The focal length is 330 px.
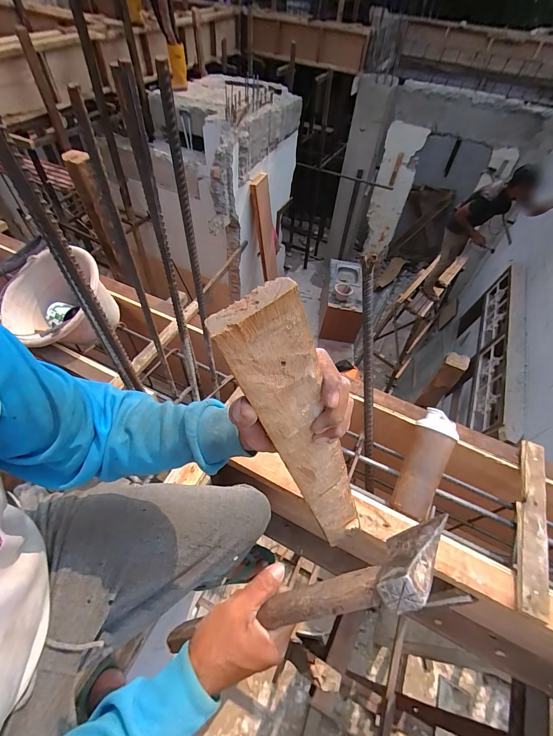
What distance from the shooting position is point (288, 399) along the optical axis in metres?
0.25

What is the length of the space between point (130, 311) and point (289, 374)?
0.86 m

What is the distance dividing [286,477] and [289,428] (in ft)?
1.33

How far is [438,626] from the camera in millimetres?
806

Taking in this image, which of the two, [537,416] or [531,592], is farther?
[537,416]

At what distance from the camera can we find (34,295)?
0.85 metres

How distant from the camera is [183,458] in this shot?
0.36 m

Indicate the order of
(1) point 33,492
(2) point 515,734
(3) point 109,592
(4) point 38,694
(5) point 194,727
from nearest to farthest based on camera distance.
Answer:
1. (5) point 194,727
2. (4) point 38,694
3. (3) point 109,592
4. (1) point 33,492
5. (2) point 515,734

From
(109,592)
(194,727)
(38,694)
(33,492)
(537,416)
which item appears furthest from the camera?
(537,416)

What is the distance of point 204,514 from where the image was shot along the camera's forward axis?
1.734 feet

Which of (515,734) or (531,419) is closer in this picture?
(515,734)

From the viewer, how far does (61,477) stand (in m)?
0.38

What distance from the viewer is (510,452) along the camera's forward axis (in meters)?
0.69

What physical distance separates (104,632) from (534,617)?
2.157 feet

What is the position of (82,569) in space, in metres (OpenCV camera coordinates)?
(-0.266, 0.276, 0.446)

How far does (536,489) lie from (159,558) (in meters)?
0.70

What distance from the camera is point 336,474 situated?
14.71 inches

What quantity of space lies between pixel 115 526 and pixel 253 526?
0.21 meters

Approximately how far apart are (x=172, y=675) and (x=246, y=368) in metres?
0.29

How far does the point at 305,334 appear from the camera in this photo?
0.22m

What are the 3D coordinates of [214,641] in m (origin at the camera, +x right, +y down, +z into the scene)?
(-0.056, 0.245, 0.292)

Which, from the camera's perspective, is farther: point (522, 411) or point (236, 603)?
point (522, 411)

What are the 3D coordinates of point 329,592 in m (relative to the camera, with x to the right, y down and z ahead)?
(0.043, 0.182, 0.265)
